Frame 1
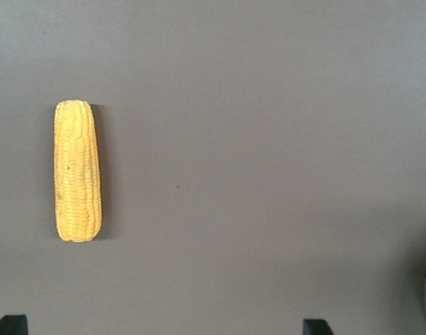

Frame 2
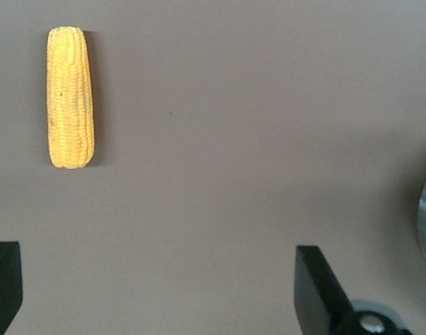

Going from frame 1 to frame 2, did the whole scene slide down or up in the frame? up
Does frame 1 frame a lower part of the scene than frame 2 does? no
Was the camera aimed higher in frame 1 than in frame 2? yes
